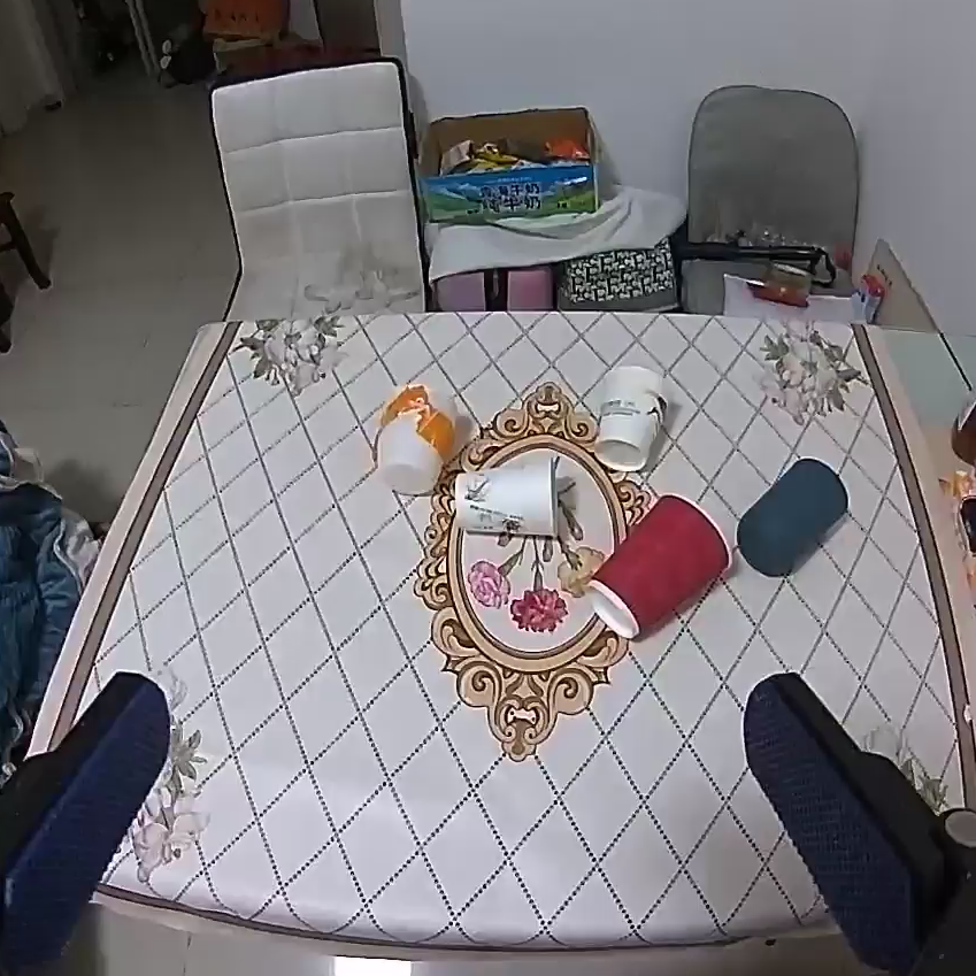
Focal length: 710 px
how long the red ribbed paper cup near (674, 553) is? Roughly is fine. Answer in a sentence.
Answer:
It comes to about 12 cm.
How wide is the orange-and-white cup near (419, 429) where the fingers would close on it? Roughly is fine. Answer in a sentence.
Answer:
It measures about 7 cm.
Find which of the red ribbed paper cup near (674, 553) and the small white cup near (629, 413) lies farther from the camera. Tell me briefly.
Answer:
The small white cup, by depth.
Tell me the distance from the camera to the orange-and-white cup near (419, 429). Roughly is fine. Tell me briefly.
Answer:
Approximately 65 cm.
